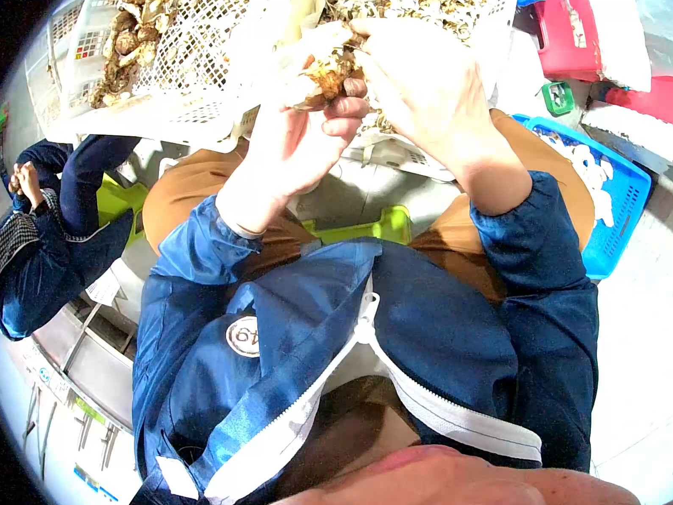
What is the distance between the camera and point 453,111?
0.14 metres

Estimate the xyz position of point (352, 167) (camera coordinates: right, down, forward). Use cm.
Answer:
(4.4, -25.4, 75.2)

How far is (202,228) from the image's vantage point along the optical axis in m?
0.24

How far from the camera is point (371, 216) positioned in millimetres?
832

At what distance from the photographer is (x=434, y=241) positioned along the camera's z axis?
40.1 centimetres

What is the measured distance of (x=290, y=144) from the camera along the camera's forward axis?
8.59 inches

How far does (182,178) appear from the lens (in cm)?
33.1

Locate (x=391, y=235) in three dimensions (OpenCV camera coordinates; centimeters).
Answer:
(15.1, -4.7, 70.6)

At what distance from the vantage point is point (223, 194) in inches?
9.71

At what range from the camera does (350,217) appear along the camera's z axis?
33.37 inches

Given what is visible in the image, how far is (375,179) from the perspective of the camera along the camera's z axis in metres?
0.76
